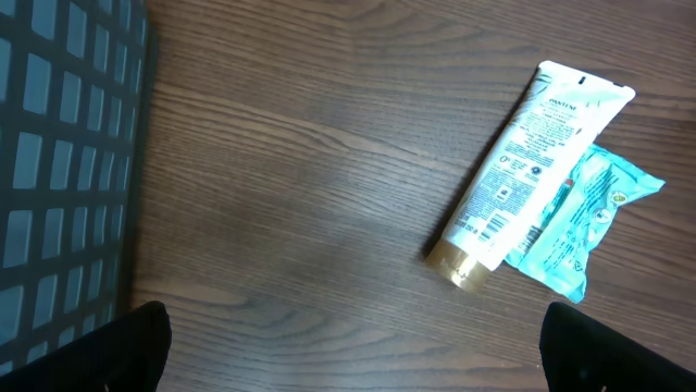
Would point 604,358 be more than 1 inch from the camera in this shot? Return a boolean.
=> True
Depth check: is point 392,191 in front of the gold cap at 459,265 from the camera's point of view? Return a boolean.
=> False
Compare point 177,212 with point 89,45: which one is closer to the camera?
=> Point 89,45
Report the depth value at the teal packet at 581,222.
=> 11.1 inches
How far does point 16,217 lie from the point of view of this shot?
=> 6.4 inches
